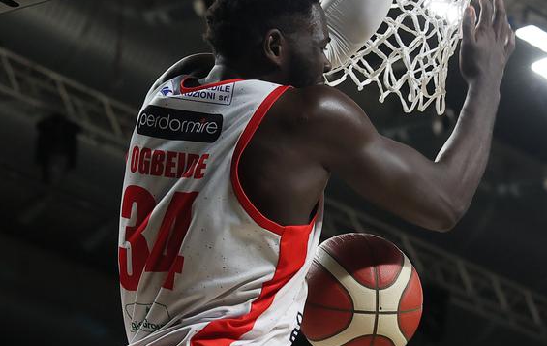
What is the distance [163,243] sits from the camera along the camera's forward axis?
317 centimetres

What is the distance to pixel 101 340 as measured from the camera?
40.3 feet

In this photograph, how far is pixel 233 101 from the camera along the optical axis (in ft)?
10.5

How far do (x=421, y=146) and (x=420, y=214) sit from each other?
9.43 m

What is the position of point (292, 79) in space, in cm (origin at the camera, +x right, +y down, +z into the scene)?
(5, -22, 337)

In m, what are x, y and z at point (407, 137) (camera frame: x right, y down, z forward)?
(1.15, -0.31, 12.36)

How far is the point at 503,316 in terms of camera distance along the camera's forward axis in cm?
1465

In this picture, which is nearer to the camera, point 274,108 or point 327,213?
point 274,108

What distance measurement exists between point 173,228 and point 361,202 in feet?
32.3

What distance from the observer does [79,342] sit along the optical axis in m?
12.2

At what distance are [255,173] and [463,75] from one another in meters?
0.74

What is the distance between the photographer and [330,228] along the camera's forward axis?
42.6 feet

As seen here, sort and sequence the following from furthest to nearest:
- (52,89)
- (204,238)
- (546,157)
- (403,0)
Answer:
(546,157) → (52,89) → (403,0) → (204,238)

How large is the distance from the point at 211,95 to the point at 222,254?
1.24 ft

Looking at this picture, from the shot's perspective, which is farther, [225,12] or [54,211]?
[54,211]

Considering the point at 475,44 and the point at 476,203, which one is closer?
the point at 475,44

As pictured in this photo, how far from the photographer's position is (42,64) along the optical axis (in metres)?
11.5

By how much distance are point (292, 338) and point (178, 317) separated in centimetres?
31

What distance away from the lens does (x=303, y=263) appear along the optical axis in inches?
125

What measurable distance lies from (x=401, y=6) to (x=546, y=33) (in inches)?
222

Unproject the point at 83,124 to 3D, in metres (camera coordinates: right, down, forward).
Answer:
(-1.50, -0.38, 11.46)

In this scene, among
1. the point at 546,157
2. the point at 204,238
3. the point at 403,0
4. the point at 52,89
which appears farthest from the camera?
the point at 546,157

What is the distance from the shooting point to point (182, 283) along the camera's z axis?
3.13 metres
